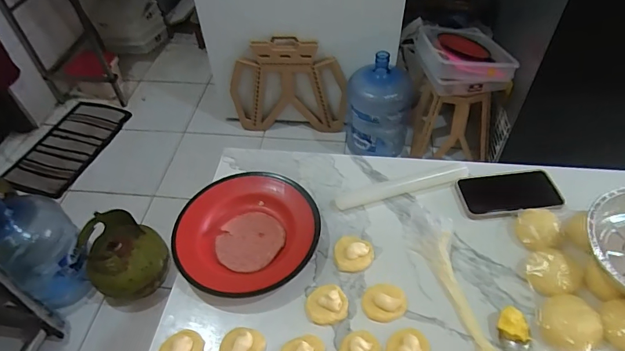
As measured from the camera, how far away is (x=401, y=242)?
60.0 centimetres

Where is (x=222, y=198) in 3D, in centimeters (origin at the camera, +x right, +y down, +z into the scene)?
(-14.3, 3.7, 64.6)

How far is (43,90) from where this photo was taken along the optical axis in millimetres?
2163

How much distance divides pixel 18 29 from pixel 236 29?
1187 mm

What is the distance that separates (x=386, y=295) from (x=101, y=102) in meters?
2.187

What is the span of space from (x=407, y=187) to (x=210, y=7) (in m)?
1.324

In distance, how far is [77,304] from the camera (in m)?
1.427

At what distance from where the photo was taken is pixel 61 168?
6.439 ft

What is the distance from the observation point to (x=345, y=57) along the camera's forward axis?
1706 mm

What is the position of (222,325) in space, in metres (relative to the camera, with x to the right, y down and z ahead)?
(-0.118, 0.195, 0.527)

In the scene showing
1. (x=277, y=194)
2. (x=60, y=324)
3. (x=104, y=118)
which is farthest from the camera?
(x=104, y=118)

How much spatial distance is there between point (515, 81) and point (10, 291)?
175.9 cm

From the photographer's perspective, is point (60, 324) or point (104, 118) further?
point (104, 118)

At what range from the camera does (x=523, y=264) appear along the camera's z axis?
0.561 metres

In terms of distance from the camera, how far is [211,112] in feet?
7.169

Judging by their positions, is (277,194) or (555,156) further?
(555,156)

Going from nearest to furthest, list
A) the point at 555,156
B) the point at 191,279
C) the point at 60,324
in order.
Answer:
the point at 191,279
the point at 60,324
the point at 555,156

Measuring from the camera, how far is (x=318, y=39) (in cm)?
168.1

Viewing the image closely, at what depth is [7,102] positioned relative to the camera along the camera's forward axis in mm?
2101

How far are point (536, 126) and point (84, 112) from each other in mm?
2232

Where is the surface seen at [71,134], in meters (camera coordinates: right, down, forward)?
(-1.275, -0.219, 2.132)

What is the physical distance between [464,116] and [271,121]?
893 millimetres

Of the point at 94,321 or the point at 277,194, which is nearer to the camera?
the point at 277,194
